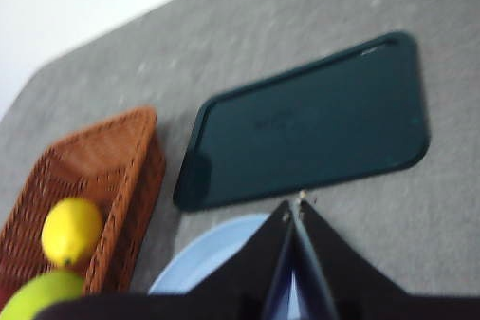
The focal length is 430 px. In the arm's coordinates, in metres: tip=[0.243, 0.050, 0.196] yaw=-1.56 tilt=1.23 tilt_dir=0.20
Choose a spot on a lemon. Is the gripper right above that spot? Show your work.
Lemon: at (72, 227)
Spot straight below the gripper: below the picture
Offset right in the picture ≈ -0.310 m
Offset up in the picture ≈ 0.170 m
Picture right, in the arm's axes = (cos(yaw), sin(yaw)) = (cos(-1.56), sin(-1.56)) = (0.011, -1.000)
Picture up, in the arm's axes = (-sin(yaw), cos(yaw)) = (1.000, 0.011)
Move = offset right × picture right + offset up × picture up = -0.310 × (0.011, -1.000) + 0.170 × (1.000, 0.011) = (0.167, 0.312) m
Target = tip + move = (0.243, 0.050) + (0.167, 0.312) = (0.410, 0.362) m
Distance to move = √(0.167² + 0.312²) = 0.354 m
Lined up (within 0.02 m)? 0.354 ≥ 0.02, so no
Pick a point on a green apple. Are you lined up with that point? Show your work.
Green apple: at (57, 286)
Spot straight below the gripper: below the picture
Offset right in the picture ≈ -0.288 m
Offset up in the picture ≈ 0.102 m
Picture right, in the arm's axes = (cos(yaw), sin(yaw)) = (cos(-1.56), sin(-1.56)) = (0.011, -1.000)
Picture up, in the arm's axes = (-sin(yaw), cos(yaw)) = (1.000, 0.011)
Move = offset right × picture right + offset up × picture up = -0.288 × (0.011, -1.000) + 0.102 × (1.000, 0.011) = (0.099, 0.289) m
Target = tip + move = (0.243, 0.050) + (0.099, 0.289) = (0.342, 0.339) m
Distance to move = √(0.099² + 0.289²) = 0.305 m
Lined up (within 0.02 m)? 0.305 ≥ 0.02, so no
